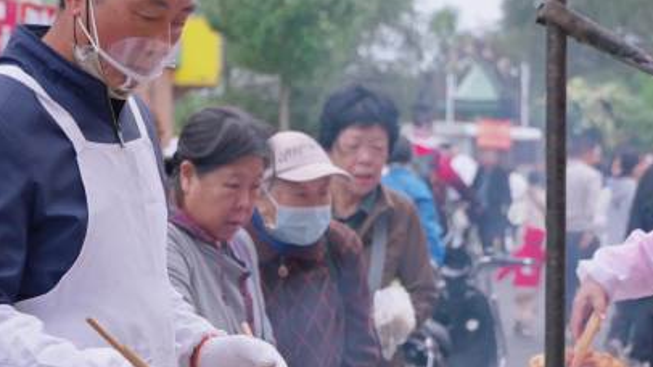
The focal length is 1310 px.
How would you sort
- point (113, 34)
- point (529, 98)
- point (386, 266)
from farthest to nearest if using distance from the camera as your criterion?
point (529, 98) > point (386, 266) > point (113, 34)

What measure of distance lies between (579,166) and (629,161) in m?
0.75

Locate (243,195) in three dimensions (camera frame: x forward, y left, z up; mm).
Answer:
(3738, 236, -34)

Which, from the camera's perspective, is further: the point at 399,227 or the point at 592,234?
the point at 592,234

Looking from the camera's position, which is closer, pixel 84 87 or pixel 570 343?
pixel 84 87

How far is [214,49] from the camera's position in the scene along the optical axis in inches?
1376

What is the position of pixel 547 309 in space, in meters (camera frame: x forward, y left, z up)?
(1.52, -0.26, -0.15)

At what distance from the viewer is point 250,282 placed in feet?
12.7

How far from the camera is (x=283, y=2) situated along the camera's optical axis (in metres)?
34.5

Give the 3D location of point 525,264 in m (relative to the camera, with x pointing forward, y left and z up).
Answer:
(10.81, -1.63, -0.67)

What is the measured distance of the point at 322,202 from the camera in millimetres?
4500

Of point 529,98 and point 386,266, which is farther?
point 529,98

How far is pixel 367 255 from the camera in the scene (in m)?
5.76

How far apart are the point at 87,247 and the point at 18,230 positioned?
141 mm

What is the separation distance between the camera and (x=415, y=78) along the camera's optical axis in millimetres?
69523

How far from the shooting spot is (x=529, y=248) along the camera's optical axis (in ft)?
41.6

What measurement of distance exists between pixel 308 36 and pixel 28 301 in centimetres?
3277

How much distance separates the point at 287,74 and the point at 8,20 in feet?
55.0

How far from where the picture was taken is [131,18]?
2437 millimetres

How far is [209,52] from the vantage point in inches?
1365

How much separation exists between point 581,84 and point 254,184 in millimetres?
47217

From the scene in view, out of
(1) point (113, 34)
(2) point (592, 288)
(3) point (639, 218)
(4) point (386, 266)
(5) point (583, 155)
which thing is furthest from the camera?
(5) point (583, 155)

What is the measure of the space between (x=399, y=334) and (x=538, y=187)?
15.0 meters
